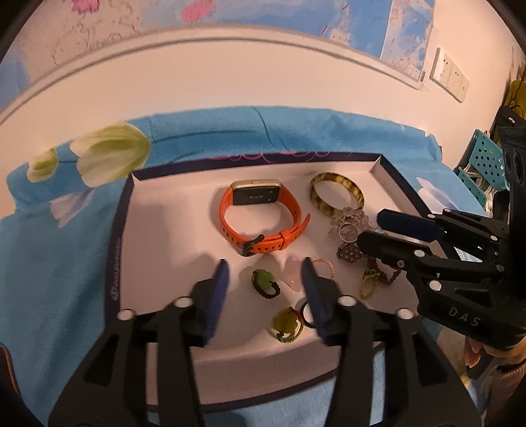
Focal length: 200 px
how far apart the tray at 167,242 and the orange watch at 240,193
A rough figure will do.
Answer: Estimated: 0.07 meters.
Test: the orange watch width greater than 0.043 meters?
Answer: yes
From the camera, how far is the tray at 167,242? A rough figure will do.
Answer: I'd say 0.15 meters.
